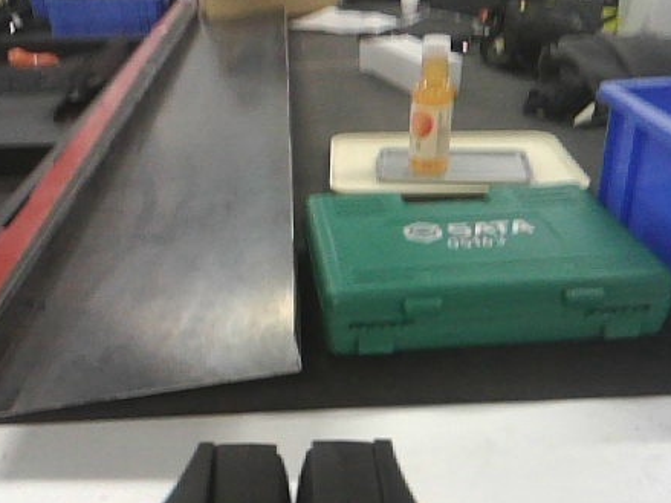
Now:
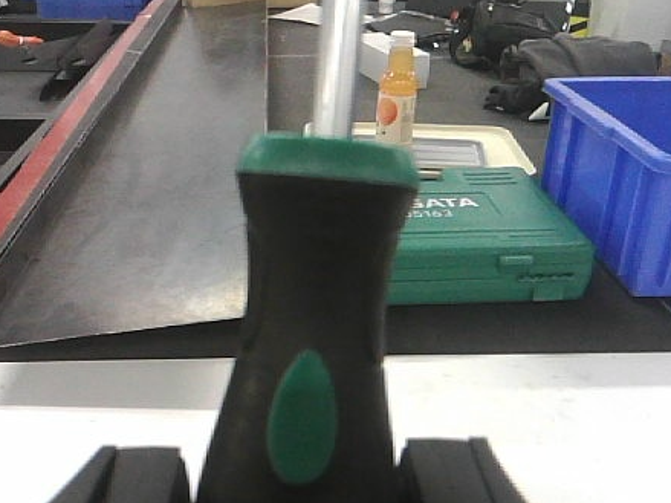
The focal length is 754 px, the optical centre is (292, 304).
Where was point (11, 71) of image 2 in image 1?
[24, 93]
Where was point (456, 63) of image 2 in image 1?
[488, 65]
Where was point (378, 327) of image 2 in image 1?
moved
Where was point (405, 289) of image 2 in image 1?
[457, 329]
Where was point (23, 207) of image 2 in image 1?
[29, 245]
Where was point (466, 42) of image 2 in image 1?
[498, 42]
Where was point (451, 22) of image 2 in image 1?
[480, 21]
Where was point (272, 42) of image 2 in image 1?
[293, 51]
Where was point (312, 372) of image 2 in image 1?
moved
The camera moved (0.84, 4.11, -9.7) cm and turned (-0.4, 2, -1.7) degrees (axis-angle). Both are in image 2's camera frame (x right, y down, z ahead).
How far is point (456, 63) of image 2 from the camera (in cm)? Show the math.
In image 1: (488, 65)
Lens distortion: small
With the camera's turn undone = (488, 65) rotated by (0.4, -2, 1.7) degrees = (468, 67)
Disparity in x = 468 − 456 = 12 px
Pixels from centre = 468 − 292 = 176 px
Depth = (focal length × move right − pixels from centre × move ahead) ÷ disparity = (754 × 0.84 − 176 × (-9.7)) ÷ 12 = (633.36 − (-1707.2)) ÷ 12 = 2340.56 ÷ 12 = 195.0 cm
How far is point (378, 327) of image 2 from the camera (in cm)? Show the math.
In image 1: it moved, so can't triangulate
Depth ≈ 10.4 cm
